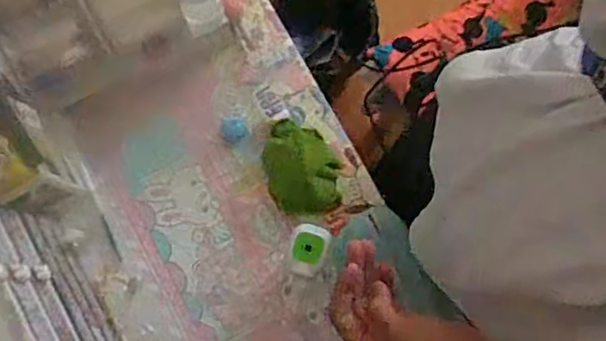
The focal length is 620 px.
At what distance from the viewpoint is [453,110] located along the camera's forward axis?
607 millimetres

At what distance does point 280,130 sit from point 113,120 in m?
0.233

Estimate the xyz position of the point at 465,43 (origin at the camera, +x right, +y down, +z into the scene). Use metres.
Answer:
(0.326, -0.255, 1.243)

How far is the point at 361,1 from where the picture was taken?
56.47 inches

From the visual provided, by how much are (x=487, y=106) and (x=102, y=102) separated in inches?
21.24

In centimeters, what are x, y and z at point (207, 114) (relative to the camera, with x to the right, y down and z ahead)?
(-13.7, -7.9, 88.4)

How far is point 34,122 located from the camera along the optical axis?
0.668 metres

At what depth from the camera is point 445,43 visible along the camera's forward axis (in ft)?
4.077

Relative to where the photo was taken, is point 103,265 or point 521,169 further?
point 103,265

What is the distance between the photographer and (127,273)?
2.545ft

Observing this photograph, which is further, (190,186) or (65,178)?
(190,186)

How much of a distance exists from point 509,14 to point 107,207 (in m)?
0.868

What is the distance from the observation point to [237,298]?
84.5 cm

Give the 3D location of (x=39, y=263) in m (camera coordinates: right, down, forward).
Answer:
(-0.272, 0.095, 0.638)

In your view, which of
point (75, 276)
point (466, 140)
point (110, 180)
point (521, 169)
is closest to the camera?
point (521, 169)

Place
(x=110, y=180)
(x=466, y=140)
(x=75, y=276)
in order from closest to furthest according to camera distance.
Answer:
(x=466, y=140) → (x=75, y=276) → (x=110, y=180)

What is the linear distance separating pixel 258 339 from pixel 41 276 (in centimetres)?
31.4

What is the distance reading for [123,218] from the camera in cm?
86.1

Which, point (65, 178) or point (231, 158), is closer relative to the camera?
point (65, 178)

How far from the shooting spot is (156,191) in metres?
0.872

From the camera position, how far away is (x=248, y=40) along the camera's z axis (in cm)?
91.2

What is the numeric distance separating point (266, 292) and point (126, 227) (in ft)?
0.701

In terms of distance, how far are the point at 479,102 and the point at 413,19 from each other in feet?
5.379
